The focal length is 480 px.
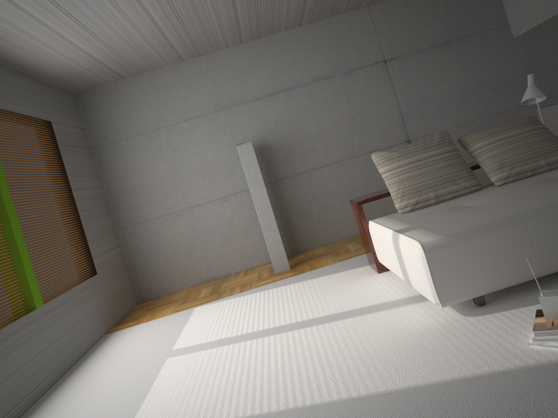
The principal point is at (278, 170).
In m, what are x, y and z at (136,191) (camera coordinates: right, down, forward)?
(-2.05, 0.30, 6.92)

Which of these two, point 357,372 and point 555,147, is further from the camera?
point 555,147

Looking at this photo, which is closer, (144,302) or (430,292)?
(430,292)

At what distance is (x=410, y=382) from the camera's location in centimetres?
241

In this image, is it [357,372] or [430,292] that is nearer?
[357,372]

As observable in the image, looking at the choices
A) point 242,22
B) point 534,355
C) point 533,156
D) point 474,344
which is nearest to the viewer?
point 534,355

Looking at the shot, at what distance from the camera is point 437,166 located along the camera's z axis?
4.37 metres

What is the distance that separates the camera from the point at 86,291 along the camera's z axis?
5386mm

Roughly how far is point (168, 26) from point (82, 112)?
2305 millimetres

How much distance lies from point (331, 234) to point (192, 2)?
372 cm

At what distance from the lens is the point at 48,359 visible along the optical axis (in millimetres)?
4233

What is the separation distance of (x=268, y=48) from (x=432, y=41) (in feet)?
7.88

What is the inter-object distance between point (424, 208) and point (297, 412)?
91.9 inches

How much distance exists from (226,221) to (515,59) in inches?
191

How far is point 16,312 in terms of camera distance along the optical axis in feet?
14.1

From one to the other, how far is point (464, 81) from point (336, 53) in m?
1.91

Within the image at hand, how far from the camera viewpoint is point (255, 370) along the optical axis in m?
3.16

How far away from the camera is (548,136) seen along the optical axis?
435 cm

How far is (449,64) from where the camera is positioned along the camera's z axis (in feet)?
23.1

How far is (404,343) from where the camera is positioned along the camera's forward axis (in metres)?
2.89

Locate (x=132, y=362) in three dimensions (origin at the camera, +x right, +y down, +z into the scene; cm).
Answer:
(-127, 166, 417)

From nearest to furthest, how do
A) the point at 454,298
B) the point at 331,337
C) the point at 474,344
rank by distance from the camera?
the point at 474,344, the point at 454,298, the point at 331,337

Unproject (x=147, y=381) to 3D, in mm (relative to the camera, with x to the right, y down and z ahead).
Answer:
(-979, 1569, 3582)
